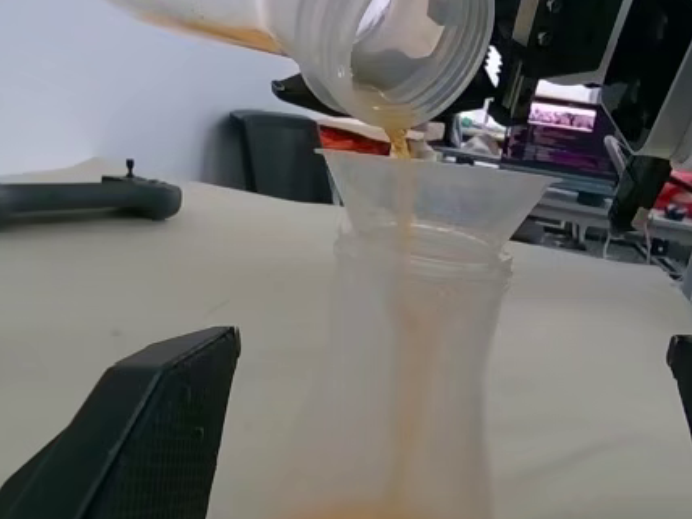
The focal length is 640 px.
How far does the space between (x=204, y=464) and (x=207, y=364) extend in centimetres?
1.3

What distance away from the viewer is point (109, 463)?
2.41 inches

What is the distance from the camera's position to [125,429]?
6.5 centimetres

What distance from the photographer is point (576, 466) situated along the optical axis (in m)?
0.302

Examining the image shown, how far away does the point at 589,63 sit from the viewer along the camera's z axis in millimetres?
186

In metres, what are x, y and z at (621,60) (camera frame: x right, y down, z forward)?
(0.081, -0.059, 0.185)

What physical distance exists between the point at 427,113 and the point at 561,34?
4.5 centimetres

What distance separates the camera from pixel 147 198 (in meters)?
0.696

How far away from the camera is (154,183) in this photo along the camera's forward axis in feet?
2.346

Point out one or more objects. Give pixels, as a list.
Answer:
- clear funnel (437, 189)

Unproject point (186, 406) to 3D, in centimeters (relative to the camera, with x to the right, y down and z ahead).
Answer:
(-1.9, 1.8, 7.8)

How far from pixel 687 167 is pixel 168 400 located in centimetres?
15.5

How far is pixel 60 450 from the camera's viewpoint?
64 mm

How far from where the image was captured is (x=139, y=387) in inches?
2.83
